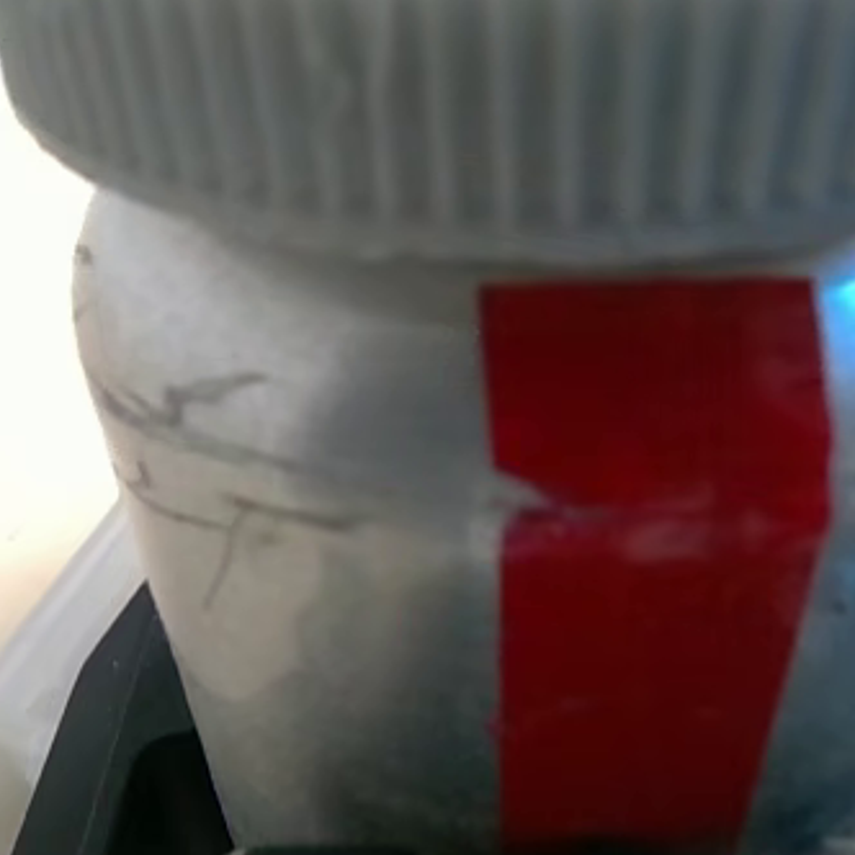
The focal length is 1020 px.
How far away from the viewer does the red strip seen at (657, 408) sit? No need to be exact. 2 in
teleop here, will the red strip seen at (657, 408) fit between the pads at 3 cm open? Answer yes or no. yes
